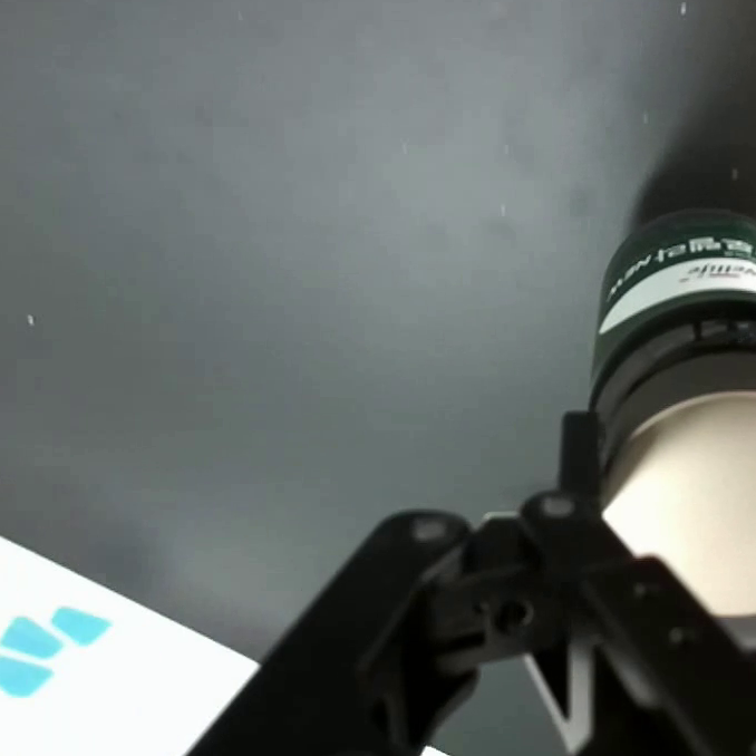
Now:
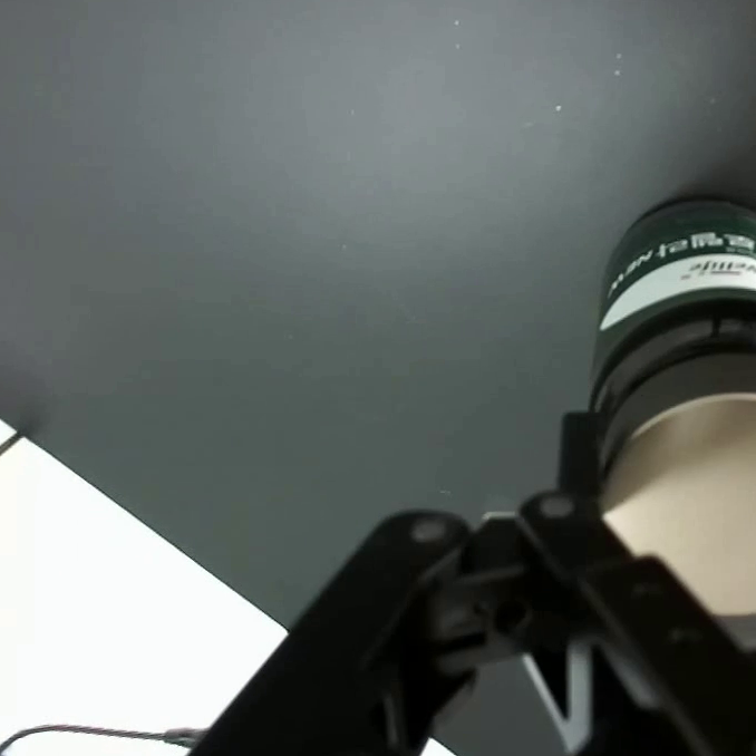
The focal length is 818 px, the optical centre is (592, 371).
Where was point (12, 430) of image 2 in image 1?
hidden
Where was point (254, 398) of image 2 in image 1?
hidden
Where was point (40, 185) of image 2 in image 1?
[329, 529]
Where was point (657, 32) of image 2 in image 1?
out of view
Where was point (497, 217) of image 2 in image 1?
hidden
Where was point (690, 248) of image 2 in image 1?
moved
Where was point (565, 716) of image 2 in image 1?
on the gripper
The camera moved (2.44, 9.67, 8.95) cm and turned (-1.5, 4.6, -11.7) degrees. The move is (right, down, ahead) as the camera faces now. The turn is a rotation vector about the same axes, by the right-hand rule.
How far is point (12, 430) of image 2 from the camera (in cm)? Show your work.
Same point in image 1: hidden, so can't triangulate
Depth by eye ≈ 32.6 cm
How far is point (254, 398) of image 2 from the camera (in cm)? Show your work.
Same point in image 1: hidden, so can't triangulate
Depth by eye ≈ 30.8 cm
